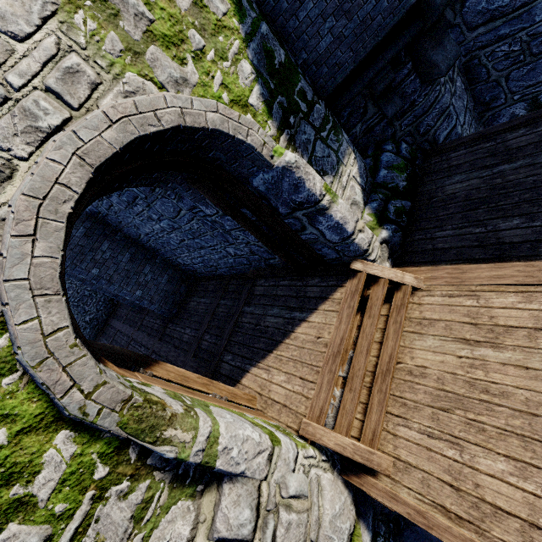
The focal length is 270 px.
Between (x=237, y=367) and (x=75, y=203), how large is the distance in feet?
13.7

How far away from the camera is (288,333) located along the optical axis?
485 centimetres

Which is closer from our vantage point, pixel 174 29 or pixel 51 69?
pixel 51 69

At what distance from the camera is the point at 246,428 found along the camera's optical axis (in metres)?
2.89

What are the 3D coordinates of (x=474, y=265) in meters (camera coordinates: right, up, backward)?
(2.83, 0.08, -3.76)

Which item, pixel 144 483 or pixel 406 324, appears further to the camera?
pixel 406 324

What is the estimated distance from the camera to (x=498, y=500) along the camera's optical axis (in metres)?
2.56

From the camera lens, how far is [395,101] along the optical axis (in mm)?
4938

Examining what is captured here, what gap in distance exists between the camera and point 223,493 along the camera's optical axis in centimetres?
264

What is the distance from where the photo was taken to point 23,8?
195 centimetres

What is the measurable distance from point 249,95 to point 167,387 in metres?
3.56

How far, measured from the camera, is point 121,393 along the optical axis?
2.16 m

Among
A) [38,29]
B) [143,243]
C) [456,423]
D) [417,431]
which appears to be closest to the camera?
[38,29]

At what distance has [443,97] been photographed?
213 inches

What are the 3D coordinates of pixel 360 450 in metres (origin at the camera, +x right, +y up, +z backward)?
(1.10, -2.22, -3.35)

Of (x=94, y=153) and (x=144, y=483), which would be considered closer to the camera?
(x=94, y=153)

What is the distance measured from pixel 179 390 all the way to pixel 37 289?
196 centimetres

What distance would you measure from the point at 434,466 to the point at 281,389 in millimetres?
2116

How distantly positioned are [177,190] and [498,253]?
191 inches

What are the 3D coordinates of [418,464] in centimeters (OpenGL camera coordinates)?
(169, -221, -309)

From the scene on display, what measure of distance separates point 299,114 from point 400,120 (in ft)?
9.03

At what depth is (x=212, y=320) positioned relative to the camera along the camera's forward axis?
8.07 m

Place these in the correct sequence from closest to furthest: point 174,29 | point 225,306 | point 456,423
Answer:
point 174,29
point 456,423
point 225,306
